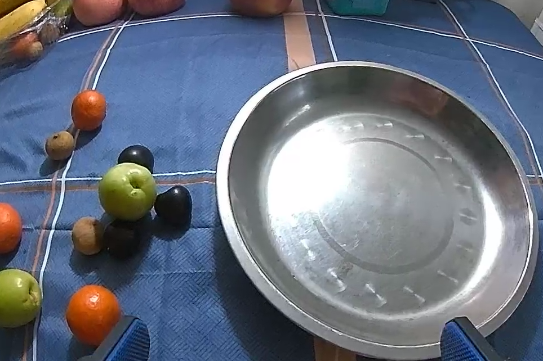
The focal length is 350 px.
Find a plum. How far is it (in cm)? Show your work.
Pixel: (172, 206)
Edge pixels: (173, 186), (173, 229)
Size in the image = 229 - 186 = 43 px
True size ≈ 2.8 cm
Distance from the camera = focal length × true size / size in the image = 350 × 2.8 / 43 = 22.8 cm
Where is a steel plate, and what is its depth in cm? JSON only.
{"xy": [237, 228], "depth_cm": 19.4}
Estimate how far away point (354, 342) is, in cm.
17.0
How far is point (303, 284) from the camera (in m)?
0.213
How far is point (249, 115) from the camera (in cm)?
23.4
